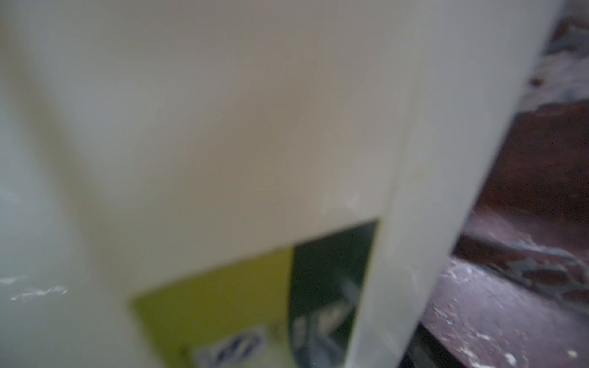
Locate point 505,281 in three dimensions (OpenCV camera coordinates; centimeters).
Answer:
(8.9, 3.8, 8.5)

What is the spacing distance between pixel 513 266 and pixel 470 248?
13 millimetres

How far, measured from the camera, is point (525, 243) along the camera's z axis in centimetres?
7.7

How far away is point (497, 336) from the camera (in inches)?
3.66

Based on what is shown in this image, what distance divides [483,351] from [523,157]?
0.089m

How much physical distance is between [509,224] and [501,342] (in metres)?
0.055

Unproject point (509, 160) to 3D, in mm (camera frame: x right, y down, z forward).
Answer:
(81, -7, 76)

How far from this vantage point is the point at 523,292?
0.082 metres

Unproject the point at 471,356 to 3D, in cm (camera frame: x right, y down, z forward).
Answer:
(9.0, 8.1, 10.2)

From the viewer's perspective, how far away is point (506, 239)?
81mm

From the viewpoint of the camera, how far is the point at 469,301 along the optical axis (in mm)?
97

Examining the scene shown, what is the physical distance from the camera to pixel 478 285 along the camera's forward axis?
9.3 cm

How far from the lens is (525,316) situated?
0.274 feet

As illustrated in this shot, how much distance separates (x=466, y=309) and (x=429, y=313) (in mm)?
16

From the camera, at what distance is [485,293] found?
9.1 cm

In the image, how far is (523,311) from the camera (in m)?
0.083

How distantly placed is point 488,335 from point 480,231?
4.9cm
